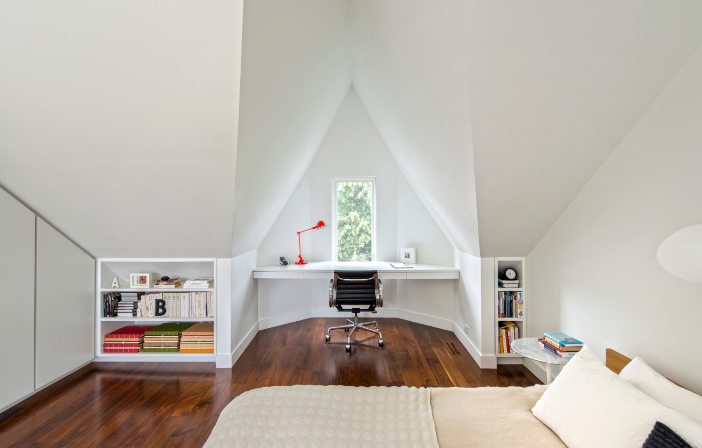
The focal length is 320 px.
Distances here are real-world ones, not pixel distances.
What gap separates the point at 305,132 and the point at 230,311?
2.02m

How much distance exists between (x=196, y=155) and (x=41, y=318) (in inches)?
83.5

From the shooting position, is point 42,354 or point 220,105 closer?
point 220,105

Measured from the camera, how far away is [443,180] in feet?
9.31

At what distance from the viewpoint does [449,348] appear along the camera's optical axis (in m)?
3.69

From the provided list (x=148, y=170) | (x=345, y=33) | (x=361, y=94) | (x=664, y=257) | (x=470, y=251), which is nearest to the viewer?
(x=664, y=257)

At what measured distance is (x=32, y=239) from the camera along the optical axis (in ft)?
9.07

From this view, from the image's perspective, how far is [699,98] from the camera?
151cm

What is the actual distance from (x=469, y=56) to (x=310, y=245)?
11.6ft

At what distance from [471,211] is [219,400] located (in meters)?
2.62

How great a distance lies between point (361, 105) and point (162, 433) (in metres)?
4.24

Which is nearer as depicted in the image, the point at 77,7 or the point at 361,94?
the point at 77,7

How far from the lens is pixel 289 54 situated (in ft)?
7.06

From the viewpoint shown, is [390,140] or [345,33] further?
[390,140]

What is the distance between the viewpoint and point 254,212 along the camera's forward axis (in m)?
3.23

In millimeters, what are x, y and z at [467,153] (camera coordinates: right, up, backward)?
(785, 475, -2158)

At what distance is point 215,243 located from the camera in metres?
3.14

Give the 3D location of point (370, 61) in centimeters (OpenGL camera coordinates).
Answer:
(18, 149, -294)

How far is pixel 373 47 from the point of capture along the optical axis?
105 inches

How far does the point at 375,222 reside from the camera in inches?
187

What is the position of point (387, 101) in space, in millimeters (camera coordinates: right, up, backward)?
(352, 1187, -3102)

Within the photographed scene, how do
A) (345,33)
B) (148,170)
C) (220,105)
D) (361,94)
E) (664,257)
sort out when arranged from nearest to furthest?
(664,257), (220,105), (148,170), (345,33), (361,94)

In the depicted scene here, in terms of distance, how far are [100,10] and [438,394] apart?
2.65 m
